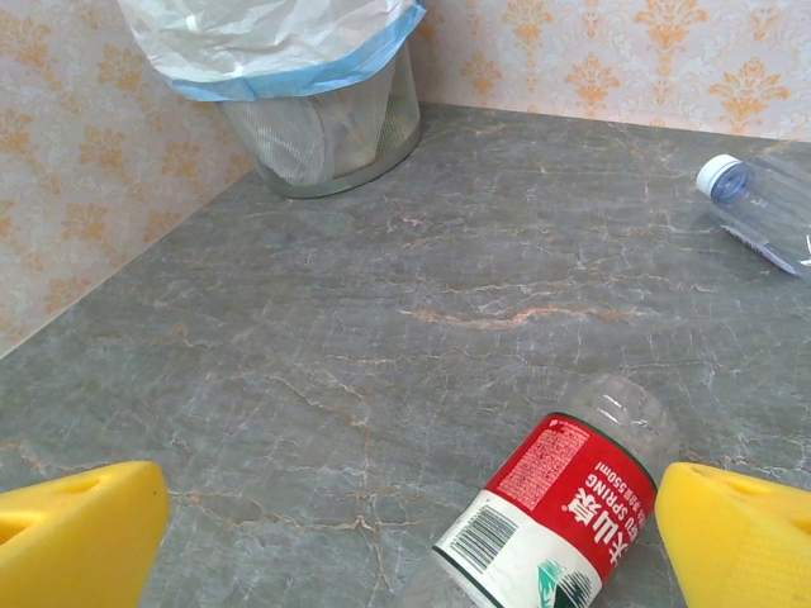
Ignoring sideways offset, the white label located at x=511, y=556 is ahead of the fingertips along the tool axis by 2.7 in.
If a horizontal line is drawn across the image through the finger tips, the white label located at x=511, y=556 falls below it.
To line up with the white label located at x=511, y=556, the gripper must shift right.
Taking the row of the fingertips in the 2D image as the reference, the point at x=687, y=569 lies below it.
